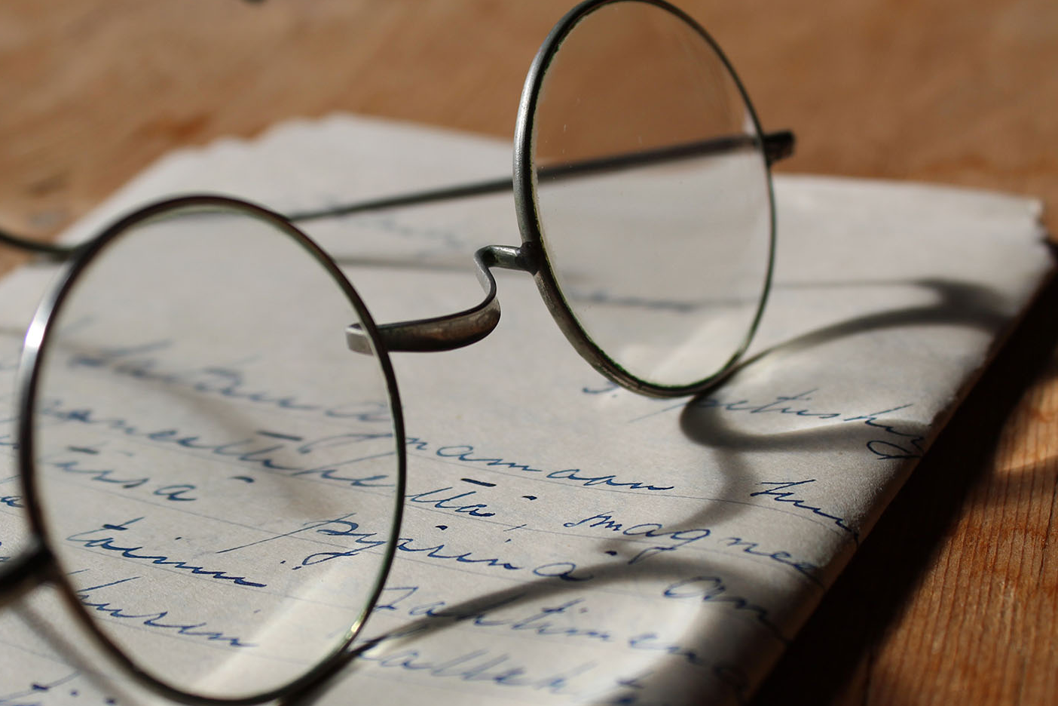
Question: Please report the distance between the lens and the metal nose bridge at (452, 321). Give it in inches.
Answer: 5.7 in

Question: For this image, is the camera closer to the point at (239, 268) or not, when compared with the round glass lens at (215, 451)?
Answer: No

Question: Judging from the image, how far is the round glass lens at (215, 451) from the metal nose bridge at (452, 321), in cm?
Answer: 2.8 cm

